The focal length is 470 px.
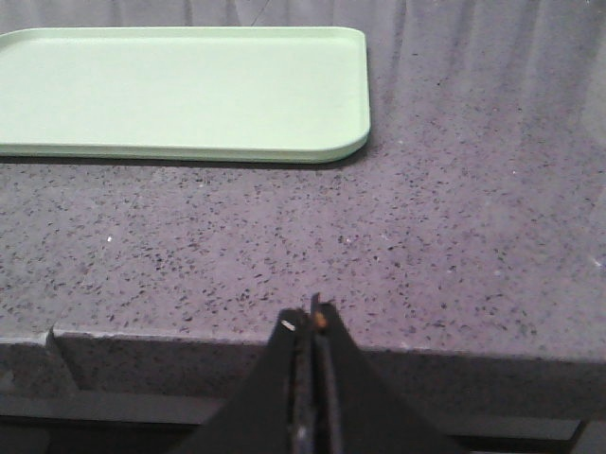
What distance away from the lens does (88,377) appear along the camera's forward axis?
19.0 cm

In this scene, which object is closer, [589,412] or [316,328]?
[316,328]

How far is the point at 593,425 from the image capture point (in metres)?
0.183

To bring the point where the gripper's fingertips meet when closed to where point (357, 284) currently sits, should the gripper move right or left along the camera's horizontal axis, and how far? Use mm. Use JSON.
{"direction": "right", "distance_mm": 21}

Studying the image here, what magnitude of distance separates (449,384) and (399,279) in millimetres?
45

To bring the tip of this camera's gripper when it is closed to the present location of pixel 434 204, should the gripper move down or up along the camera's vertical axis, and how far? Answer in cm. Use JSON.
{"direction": "up", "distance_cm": 3.8}

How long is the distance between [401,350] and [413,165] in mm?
135

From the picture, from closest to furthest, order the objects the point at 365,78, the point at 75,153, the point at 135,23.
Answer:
1. the point at 75,153
2. the point at 365,78
3. the point at 135,23

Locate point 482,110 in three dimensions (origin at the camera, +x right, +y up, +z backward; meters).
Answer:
(0.131, 0.076, -0.336)

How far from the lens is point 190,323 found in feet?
0.598

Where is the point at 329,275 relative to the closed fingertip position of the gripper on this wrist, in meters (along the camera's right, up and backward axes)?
(0.010, 0.006, -0.085)

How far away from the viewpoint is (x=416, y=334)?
0.175m

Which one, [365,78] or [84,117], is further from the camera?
[365,78]

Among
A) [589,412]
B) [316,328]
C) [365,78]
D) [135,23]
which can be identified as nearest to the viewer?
[316,328]

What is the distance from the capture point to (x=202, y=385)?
18.7 cm

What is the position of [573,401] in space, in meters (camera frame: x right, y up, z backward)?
(0.101, -0.069, -0.174)

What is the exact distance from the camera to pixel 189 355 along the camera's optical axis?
179mm

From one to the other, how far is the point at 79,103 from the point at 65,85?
0.045 meters

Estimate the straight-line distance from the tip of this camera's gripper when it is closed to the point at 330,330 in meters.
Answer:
0.020

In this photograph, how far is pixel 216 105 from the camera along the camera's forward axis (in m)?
0.351

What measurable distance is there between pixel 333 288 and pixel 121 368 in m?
0.090

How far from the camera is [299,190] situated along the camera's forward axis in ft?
0.843

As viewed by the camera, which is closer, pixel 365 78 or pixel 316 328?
pixel 316 328

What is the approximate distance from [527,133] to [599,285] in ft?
0.457

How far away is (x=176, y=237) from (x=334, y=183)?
0.300 ft

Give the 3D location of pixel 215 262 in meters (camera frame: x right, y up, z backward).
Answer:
(-0.038, -0.021, -0.211)

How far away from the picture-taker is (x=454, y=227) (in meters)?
0.226
